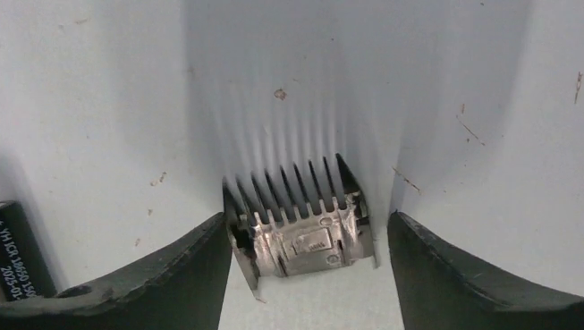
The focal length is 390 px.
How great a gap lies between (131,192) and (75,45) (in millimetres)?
57

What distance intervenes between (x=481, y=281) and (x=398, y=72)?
0.080 meters

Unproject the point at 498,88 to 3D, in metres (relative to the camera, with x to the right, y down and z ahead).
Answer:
(0.073, -0.027, 0.133)

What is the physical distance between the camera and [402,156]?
142mm

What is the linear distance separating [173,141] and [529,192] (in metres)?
0.137

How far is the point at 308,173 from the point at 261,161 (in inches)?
0.72

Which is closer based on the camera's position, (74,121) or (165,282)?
(165,282)

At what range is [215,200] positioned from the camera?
15.3cm

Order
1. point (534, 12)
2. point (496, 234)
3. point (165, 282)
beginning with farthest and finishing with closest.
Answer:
point (496, 234), point (534, 12), point (165, 282)

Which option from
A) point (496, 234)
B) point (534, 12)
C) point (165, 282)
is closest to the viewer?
point (165, 282)

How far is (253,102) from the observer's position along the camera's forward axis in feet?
0.465

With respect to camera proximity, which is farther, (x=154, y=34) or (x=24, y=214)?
(x=24, y=214)

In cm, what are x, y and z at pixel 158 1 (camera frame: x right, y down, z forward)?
(-4.6, -5.6, 13.6)

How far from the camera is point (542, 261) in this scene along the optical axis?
0.148m

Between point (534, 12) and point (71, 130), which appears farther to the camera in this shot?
point (71, 130)

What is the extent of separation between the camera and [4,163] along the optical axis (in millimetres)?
157

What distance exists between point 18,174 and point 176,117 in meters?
0.071

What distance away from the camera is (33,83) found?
0.147m

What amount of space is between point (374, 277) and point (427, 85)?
0.079 meters

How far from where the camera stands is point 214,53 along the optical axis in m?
0.139

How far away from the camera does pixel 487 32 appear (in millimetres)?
128

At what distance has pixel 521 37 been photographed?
128 millimetres

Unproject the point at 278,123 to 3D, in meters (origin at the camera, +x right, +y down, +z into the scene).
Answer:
(-0.005, -0.015, 0.143)
